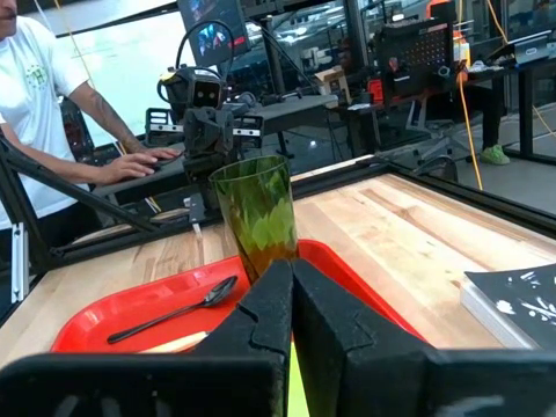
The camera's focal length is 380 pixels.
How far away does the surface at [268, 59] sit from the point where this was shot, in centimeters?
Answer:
155.9 cm
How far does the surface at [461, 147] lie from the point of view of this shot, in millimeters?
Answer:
3760 mm
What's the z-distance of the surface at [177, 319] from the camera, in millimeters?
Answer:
467 mm
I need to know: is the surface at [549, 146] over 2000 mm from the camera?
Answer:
Yes
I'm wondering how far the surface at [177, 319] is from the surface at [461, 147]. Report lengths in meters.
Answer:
3.878 m
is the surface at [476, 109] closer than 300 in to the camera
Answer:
Yes
